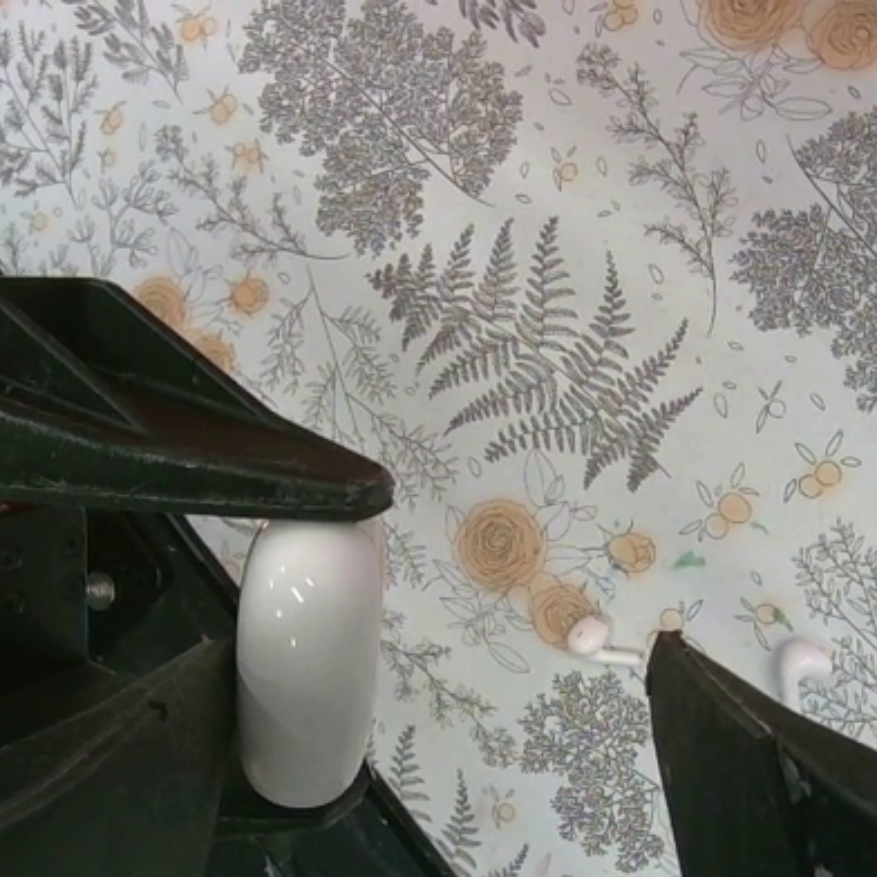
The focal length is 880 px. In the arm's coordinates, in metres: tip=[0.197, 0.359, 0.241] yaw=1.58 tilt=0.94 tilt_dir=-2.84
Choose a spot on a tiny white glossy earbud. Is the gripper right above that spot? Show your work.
Tiny white glossy earbud: at (802, 661)
Going straight down, the gripper lands at: (652, 598)
Gap right in the image ~ 0.058 m
Gap up in the image ~ -0.023 m
Image right, in the arm's axes = (cos(yaw), sin(yaw)) = (cos(1.58), sin(1.58)) = (-0.009, 1.000)
Image up, in the arm's axes = (-sin(yaw), cos(yaw)) = (-1.000, -0.009)
Move = gap right * image right + gap up * image up = 0.058 * (-0.009, 1.000) + (-0.023) * (-1.000, -0.009) = (0.022, 0.058) m
New position = tip + move = (0.197, 0.359) + (0.022, 0.058) = (0.219, 0.417) m
Distance to move = sqrt(0.022**2 + 0.058**2) = 0.062 m
Lined up (within 0.02 m)? 0.062 >= 0.02, so no
